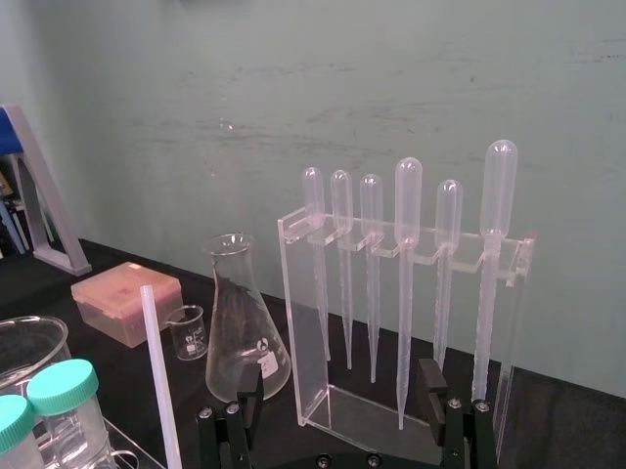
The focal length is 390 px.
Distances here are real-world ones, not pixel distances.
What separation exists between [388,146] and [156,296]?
0.435m

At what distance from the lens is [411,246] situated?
0.751 feet

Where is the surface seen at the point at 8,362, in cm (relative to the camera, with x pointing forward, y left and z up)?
(29.8, 24.1, -9.5)

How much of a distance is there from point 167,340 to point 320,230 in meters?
0.295

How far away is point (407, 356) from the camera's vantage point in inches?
10.31

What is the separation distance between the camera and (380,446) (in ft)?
1.007

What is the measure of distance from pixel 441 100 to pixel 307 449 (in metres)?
0.511

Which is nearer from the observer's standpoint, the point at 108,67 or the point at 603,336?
the point at 603,336

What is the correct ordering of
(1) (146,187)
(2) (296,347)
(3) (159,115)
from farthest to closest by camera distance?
(1) (146,187) > (3) (159,115) > (2) (296,347)

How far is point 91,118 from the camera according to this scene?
1.137m

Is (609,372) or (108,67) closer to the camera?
(609,372)

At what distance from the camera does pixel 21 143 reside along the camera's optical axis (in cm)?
58.9

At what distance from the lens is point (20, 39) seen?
1203mm

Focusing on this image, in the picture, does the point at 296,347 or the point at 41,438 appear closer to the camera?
the point at 41,438

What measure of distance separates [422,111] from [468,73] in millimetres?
84

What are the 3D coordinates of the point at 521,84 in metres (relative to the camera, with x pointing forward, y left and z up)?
(0.519, -0.278, 0.213)

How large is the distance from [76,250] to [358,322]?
490 millimetres

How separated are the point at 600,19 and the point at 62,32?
1.255 metres

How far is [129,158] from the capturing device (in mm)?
1101

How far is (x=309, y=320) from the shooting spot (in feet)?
1.029

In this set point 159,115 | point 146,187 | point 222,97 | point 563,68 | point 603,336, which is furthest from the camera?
point 146,187

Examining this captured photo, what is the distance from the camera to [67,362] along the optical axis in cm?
24.1

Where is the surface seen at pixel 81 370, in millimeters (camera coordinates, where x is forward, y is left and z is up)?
(232, 143, -79)
